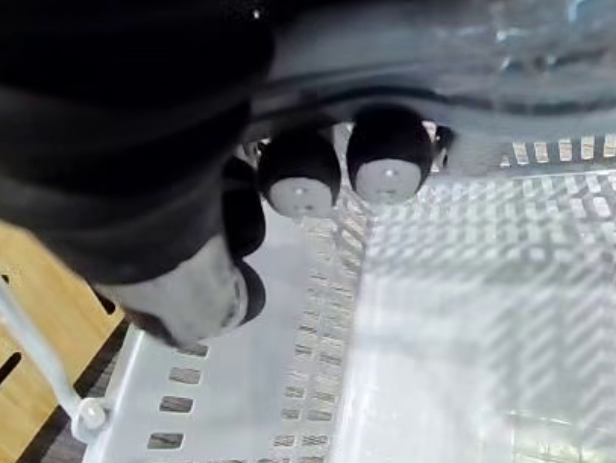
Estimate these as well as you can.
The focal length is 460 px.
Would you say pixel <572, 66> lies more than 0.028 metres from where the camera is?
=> yes
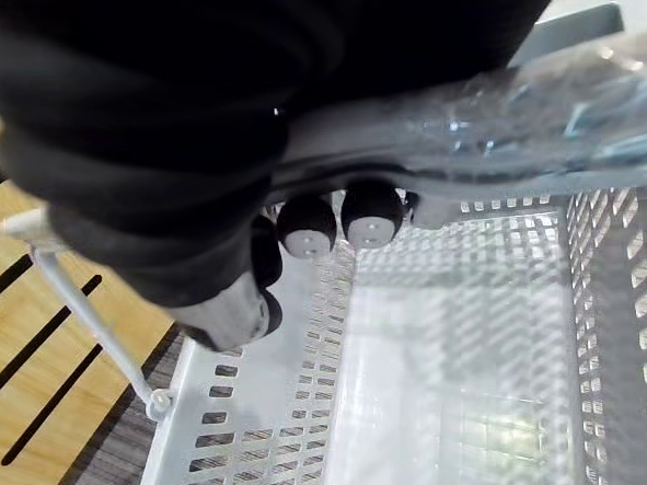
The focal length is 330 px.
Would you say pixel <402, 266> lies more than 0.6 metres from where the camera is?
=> no
